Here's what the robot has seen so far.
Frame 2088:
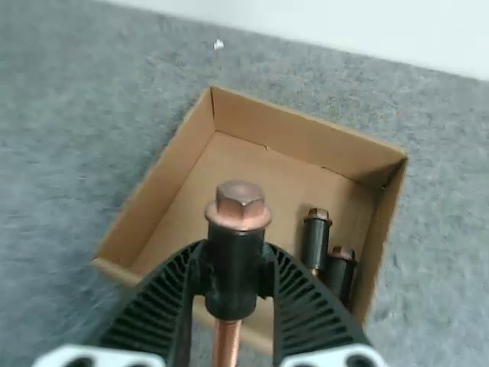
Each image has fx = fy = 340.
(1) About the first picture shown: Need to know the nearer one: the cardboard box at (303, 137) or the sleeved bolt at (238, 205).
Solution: Pretty sure it's the sleeved bolt.
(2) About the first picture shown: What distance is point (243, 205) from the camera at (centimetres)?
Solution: It's about 10.4 cm away.
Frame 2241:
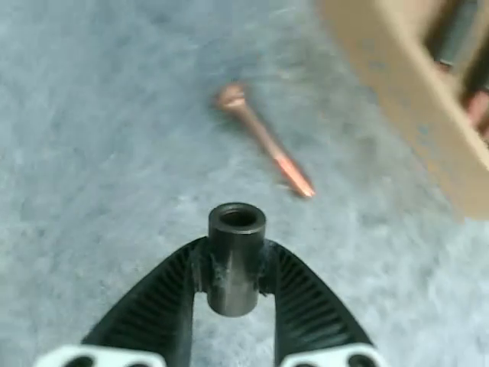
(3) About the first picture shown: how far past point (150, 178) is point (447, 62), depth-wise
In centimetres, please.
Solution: Just about 11.5 cm.
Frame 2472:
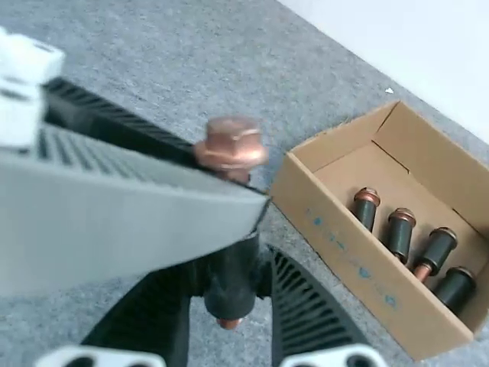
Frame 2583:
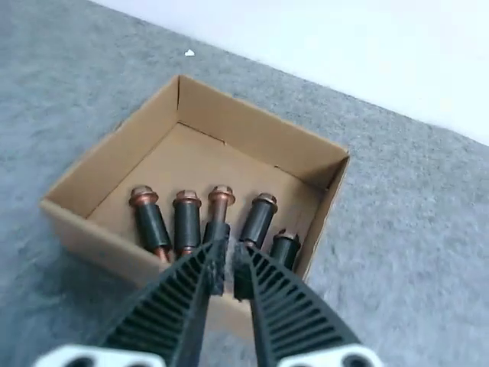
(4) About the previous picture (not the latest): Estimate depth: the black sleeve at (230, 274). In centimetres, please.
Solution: 11.2 cm from the camera.
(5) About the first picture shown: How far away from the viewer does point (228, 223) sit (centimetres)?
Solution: Estimated at 10.6 cm.
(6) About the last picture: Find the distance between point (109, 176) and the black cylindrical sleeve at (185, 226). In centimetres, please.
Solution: Best guess: 6.7 cm.
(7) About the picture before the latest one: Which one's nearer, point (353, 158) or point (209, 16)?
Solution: Point (353, 158) is closest.
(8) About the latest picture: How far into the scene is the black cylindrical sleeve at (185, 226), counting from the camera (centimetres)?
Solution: Close to 23.7 cm.
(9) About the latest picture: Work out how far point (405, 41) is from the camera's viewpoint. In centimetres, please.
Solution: About 34.5 cm.
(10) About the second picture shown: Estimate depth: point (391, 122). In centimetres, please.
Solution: Somewhere near 19.1 cm.
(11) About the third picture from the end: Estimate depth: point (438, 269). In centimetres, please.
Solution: 19.8 cm.
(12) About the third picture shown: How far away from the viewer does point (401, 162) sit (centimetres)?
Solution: The camera is 33.6 cm from point (401, 162).
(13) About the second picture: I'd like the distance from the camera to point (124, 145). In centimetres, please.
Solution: 18.6 cm, roughly.
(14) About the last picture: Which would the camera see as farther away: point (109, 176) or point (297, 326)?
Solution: Point (109, 176) sits farther back.
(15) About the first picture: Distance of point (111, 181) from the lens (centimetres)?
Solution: That's 27.7 cm.
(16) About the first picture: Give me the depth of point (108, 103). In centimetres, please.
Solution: I'd say 31.9 cm.
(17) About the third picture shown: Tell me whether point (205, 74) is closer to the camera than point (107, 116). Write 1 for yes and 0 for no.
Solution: 0
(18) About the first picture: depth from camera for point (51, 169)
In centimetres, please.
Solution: Point (51, 169) sits about 28.2 cm away.
